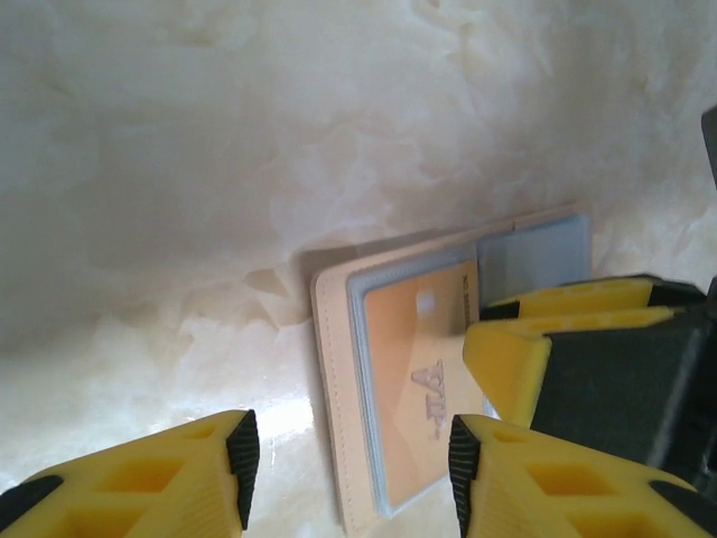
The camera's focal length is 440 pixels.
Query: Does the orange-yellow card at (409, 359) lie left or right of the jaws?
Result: Relative to my fingers, the orange-yellow card at (409, 359) is on my right.
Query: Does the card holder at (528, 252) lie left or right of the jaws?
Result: Relative to my fingers, the card holder at (528, 252) is on my right.
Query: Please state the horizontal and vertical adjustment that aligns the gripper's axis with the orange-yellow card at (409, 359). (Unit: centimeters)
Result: The in-plane displacement from the gripper axis to the orange-yellow card at (409, 359) amounts to 2 cm right and 3 cm down.
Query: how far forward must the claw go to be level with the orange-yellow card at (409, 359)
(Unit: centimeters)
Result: Counting only the direction the gripper points, the orange-yellow card at (409, 359) is ahead of the jaw tips by 7 cm.
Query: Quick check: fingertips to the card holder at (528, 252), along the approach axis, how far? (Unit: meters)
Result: In the gripper's forward direction, the gap from the tips to the card holder at (528, 252) measures 0.11 m.
